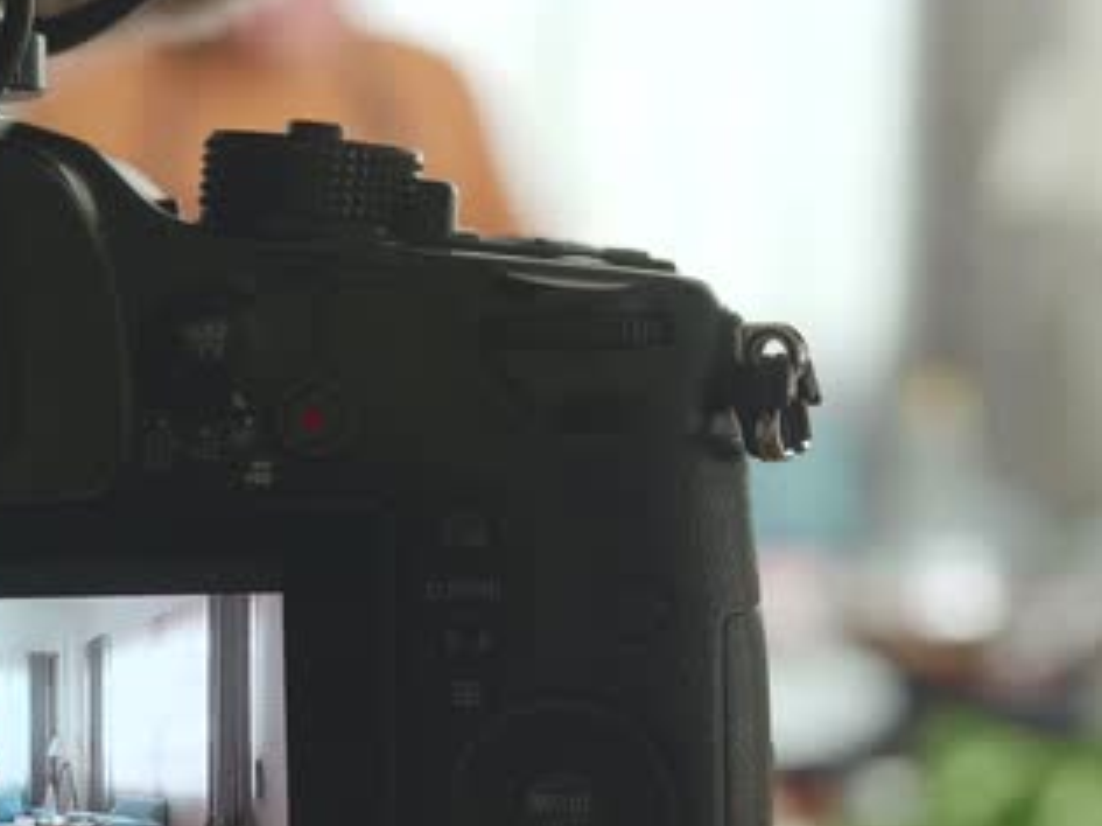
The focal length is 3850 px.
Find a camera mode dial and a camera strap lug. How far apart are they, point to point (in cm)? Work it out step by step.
Camera mode dial: at (320, 187), depth ≈ 38.7 cm
Camera strap lug: at (774, 390), depth ≈ 39.4 cm
Offset across the image ≈ 5.1 cm
Depth offset = 39.4 - 38.7 = 0.7 cm
Straight-line distance = √(offset across the image² + depth offset²) = √(5.1² + 0.7²) = 5.1 cm
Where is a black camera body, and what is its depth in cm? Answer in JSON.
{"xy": [134, 460], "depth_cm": 38.1}
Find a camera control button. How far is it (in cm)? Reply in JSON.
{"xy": [568, 813], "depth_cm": 38.7}
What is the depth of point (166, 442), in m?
0.382
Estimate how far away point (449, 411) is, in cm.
38.9
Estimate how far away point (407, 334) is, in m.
0.389
